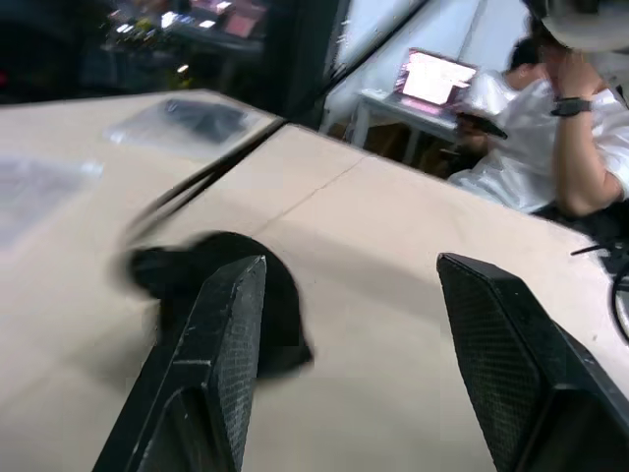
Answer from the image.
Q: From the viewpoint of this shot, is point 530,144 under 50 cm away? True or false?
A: false
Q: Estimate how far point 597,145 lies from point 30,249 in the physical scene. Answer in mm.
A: 1087 mm
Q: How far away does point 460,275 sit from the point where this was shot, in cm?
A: 8.9 cm
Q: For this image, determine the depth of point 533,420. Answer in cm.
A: 6.1 cm
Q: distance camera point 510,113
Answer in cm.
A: 108.3 cm
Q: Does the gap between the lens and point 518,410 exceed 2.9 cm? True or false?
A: true
